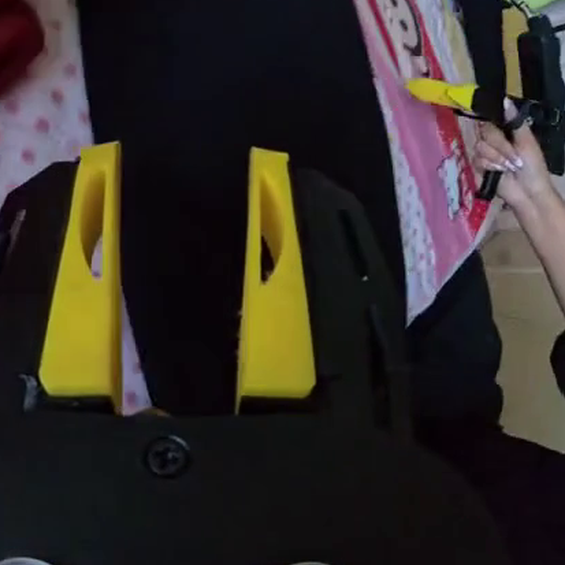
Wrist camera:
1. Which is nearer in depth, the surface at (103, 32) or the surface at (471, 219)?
The surface at (103, 32).
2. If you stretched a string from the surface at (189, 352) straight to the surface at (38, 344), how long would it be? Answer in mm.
180 millimeters.
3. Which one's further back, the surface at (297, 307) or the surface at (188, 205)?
The surface at (188, 205).
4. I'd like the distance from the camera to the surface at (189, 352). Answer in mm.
242 millimeters.
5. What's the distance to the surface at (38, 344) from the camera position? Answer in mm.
65 millimeters.
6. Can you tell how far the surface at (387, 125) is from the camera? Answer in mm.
409 millimeters.
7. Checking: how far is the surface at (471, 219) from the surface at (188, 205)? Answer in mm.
474 millimeters.
